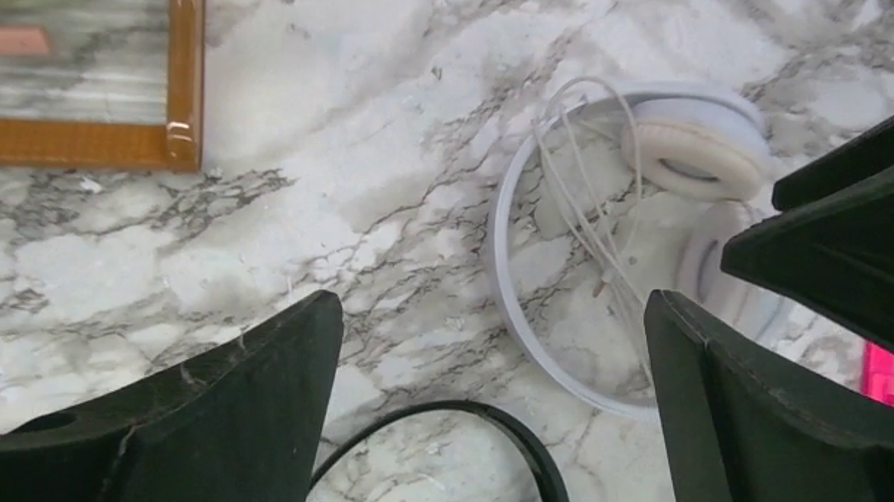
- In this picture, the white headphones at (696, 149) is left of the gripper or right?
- Right.
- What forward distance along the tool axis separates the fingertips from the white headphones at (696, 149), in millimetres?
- 169 mm.
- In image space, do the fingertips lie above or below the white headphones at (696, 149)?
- Below.
